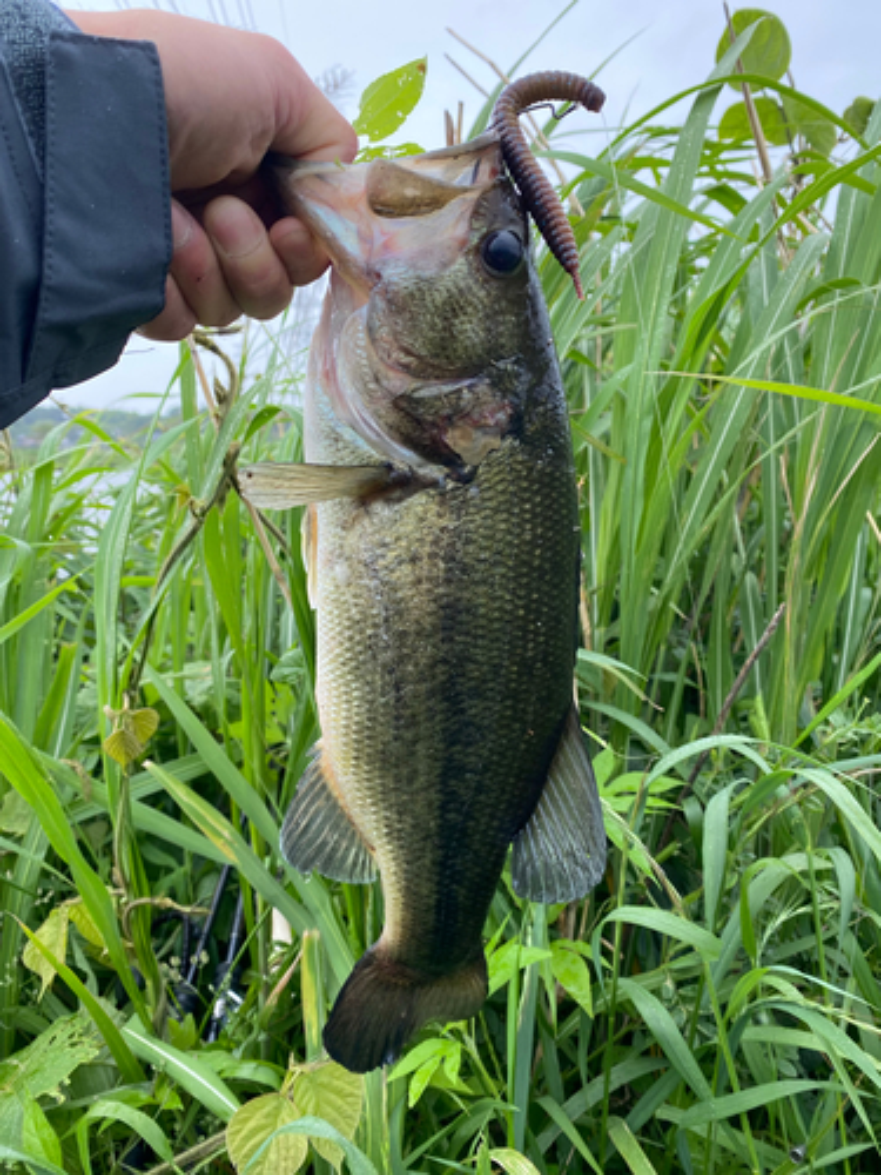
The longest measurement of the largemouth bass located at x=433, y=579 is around 31cm.
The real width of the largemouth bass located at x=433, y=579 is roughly 10cm.
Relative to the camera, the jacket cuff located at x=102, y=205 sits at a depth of 38cm.
